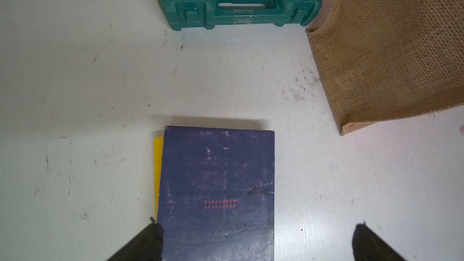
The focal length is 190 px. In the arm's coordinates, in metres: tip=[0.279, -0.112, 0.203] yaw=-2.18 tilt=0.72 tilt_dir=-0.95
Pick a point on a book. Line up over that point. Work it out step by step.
Book: at (215, 205)
Spot straight below the gripper: (223, 193)
Gap right in the image ≈ -0.009 m
Gap up in the image ≈ -0.014 m
Image right, in the arm's axes = (cos(yaw), sin(yaw)) = (cos(-2.18), sin(-2.18)) = (-0.572, -0.820)
Image up, in the arm's axes = (-sin(yaw), cos(yaw)) = (0.820, -0.572)
Move = gap right × image right + gap up × image up = -0.009 × (-0.572, -0.820) + (-0.014) × (0.820, -0.572) = (-0.006, 0.015) m
New position = tip + move = (0.279, -0.112) + (-0.006, 0.015) = (0.273, -0.097) m
Length of the move = √((-0.006)² + 0.015²) = 0.016 m
Lined up before the move (within 0.02 m)? 0.016 < 0.02, so yes
